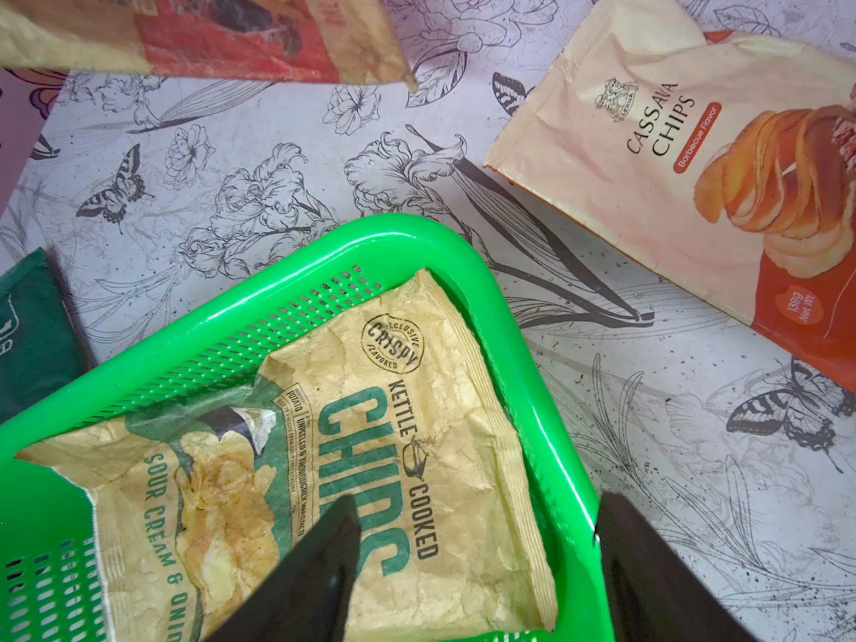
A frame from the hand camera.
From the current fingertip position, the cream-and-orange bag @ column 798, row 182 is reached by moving 20.6 centimetres to the right, 4.8 centimetres up and 18.9 centimetres forward.
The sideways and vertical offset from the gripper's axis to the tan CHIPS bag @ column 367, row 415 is 8.2 centimetres to the left and 9.2 centimetres down.
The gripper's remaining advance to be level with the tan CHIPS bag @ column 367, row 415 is 13.9 centimetres.
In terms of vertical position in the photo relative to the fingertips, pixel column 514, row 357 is further up.
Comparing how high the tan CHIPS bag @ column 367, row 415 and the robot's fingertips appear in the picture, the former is higher.
